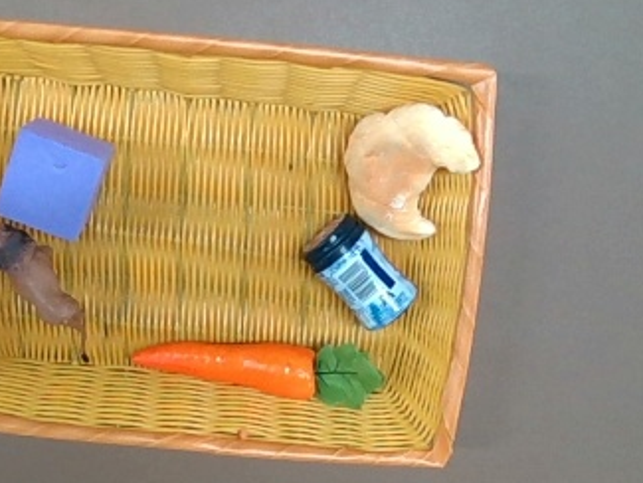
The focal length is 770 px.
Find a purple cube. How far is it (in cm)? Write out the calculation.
Location: (56, 167)
Edge pixels: (35, 226), (70, 130)
Span in pixels = √((70 - 35)² + (226 - 130)²) = 102 px
Physical span ≈ 7.1 cm
Depth = focal length × physical span / span in pixels = 770 × 7.1 / 102 = 53.6 cm
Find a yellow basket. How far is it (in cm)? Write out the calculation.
Location: (228, 131)
Edge pixels: (163, 446), (199, 37)
Span in pixels = √((199 - 163)² + (446 - 37)²) = 411 px
Physical span ≈ 28.3 cm
Depth = focal length × physical span / span in pixels = 770 × 28.3 / 411 = 53.0 cm
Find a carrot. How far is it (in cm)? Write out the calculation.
Location: (337, 375)
Edge pixels: (133, 356), (383, 378)
Span in pixels = √((383 - 133)² + (378 - 356)²) = 251 px
Physical span ≈ 19.1 cm
Depth = focal length × physical span / span in pixels = 770 × 19.1 / 251 = 58.6 cm
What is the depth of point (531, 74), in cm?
55.3
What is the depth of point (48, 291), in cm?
54.4
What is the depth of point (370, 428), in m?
0.577
